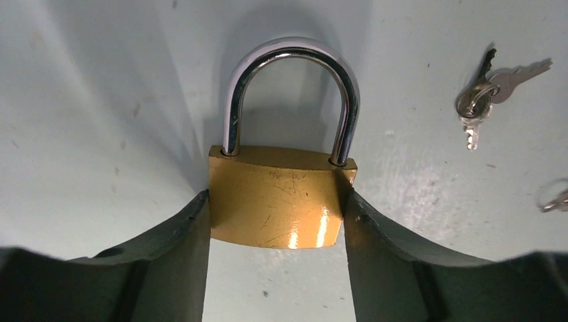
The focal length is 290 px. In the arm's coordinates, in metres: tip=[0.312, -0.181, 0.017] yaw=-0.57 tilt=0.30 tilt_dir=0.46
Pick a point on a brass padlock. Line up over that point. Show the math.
Brass padlock: pixel (281, 196)
Going straight down, the gripper lands at: (283, 198)
Gap right in the image: about -0.003 m
Gap up in the image: about 0.017 m
Image right, in the arm's axes = (cos(yaw), sin(yaw)) = (cos(-0.57), sin(-0.57)) = (0.842, -0.540)
Image up, in the arm's axes = (-sin(yaw), cos(yaw)) = (0.540, 0.842)
Move = gap right * image right + gap up * image up = -0.003 * (0.842, -0.540) + 0.017 * (0.540, 0.842) = (0.007, 0.016) m
Goal = tip + move = (0.312, -0.181) + (0.007, 0.016) = (0.319, -0.165) m
Distance to move = sqrt(0.007^2 + 0.016^2) = 0.017 m
Already lined up (within 0.02 m)? 0.017 < 0.02, so yes
